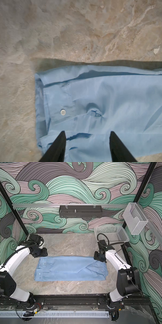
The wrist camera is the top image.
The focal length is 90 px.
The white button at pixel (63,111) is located 0.137 m from the end effector's fingertips.
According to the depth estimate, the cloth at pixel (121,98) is 0.241 m from the camera.
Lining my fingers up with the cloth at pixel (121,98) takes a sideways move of 0.093 m right.
